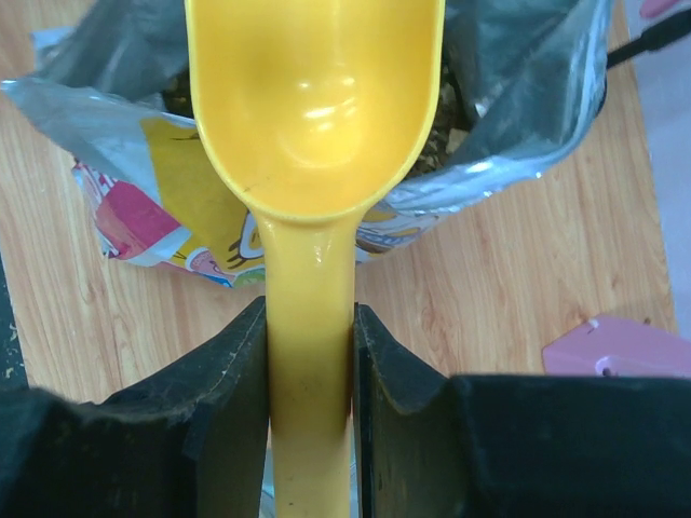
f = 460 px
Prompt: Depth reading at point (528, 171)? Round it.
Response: 7 inches

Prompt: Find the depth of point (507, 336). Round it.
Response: 20 inches

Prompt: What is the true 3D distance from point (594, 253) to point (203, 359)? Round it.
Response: 22 inches

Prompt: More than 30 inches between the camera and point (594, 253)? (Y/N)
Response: N

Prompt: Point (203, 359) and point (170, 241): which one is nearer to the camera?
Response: Point (203, 359)

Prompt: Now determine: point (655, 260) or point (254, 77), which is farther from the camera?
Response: Point (655, 260)

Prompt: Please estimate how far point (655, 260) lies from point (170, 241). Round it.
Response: 23 inches

